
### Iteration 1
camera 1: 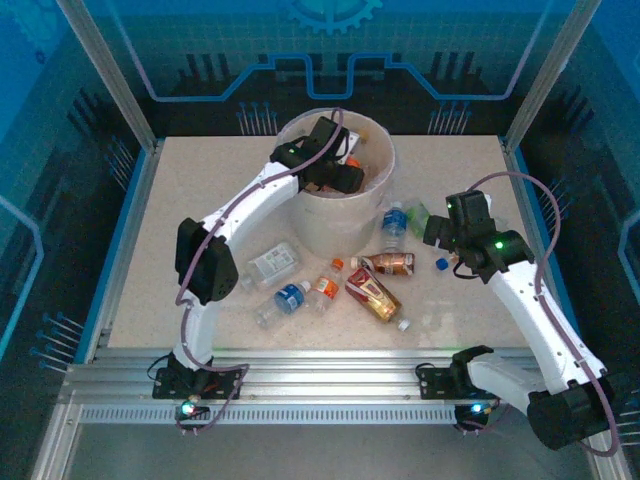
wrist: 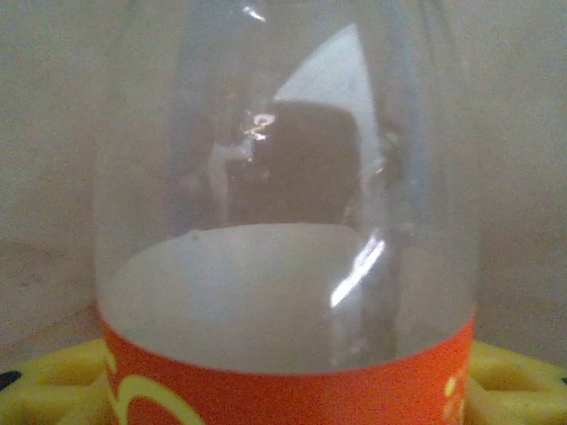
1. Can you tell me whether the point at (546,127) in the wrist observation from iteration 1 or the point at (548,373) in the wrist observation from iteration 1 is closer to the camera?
the point at (548,373) in the wrist observation from iteration 1

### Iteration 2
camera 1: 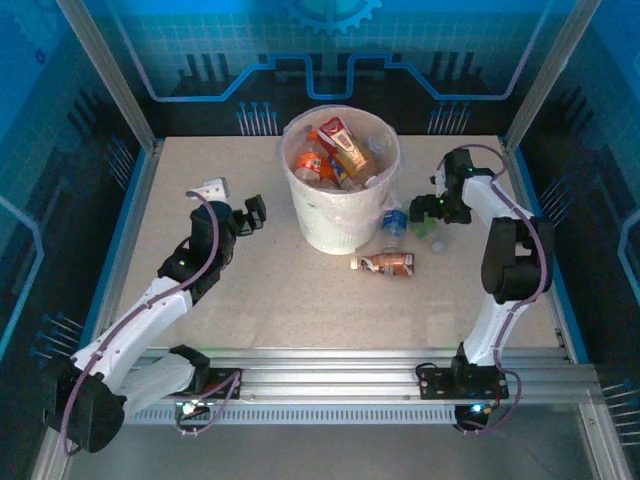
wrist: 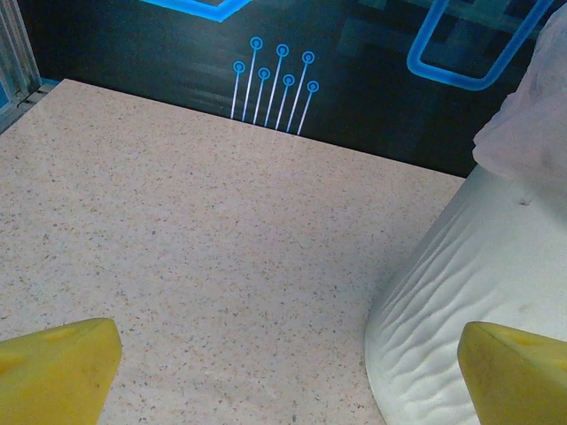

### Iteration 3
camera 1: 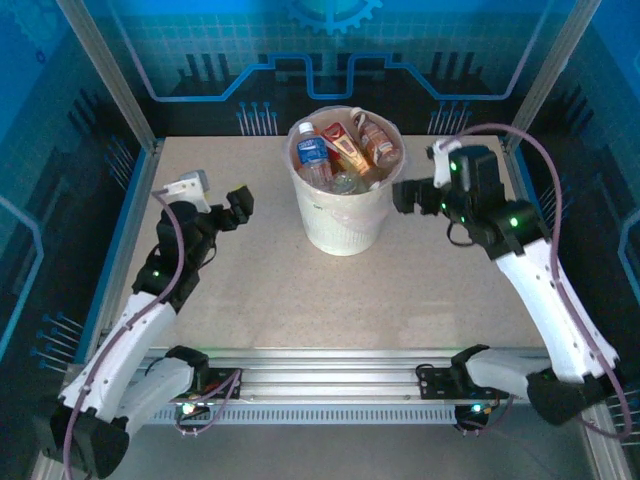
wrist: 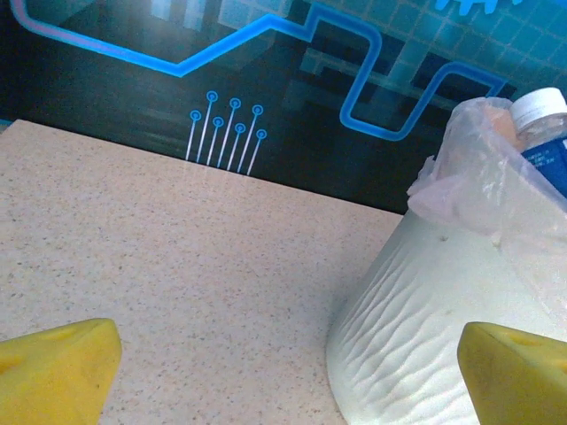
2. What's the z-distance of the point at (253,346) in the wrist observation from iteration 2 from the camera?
32.4cm
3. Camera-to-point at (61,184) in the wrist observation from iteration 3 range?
46.5cm
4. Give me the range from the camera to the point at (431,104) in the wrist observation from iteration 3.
56.3cm
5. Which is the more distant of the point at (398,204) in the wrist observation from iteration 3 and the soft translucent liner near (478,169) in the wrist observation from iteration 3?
the point at (398,204) in the wrist observation from iteration 3
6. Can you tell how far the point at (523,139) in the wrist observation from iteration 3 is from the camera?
23.8cm
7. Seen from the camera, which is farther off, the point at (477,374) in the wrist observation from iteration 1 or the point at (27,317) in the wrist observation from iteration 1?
the point at (27,317) in the wrist observation from iteration 1
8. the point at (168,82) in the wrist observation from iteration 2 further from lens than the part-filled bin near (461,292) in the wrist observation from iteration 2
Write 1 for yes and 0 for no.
1
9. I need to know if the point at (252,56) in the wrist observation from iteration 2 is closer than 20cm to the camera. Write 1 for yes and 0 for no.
0
